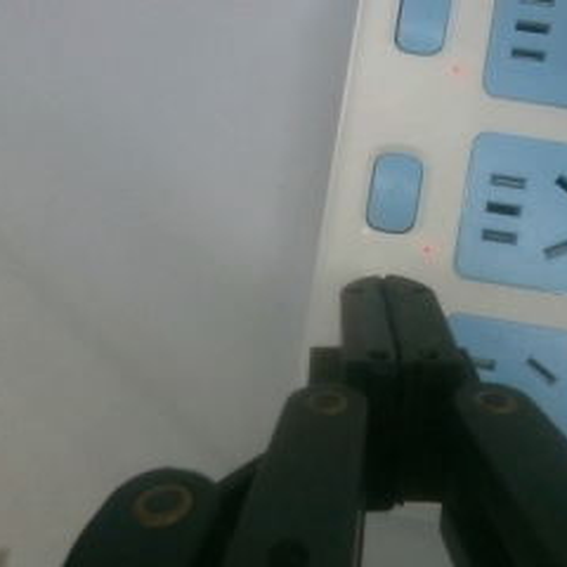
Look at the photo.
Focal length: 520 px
Is it true or false that the rounded blue switch button near column 395, row 192 lies on the side of the white plastic power strip opposite the right?
[A] true
[B] false
Answer: A
Suppose I mirror this picture across its horizontal axis. Would the white plastic power strip then appear on the right or left?
[A] right
[B] left
Answer: A
Which way, left or right, is the wrong direction to pan the camera to centre the rounded blue switch button near column 395, row 192?
[A] right
[B] left
Answer: B
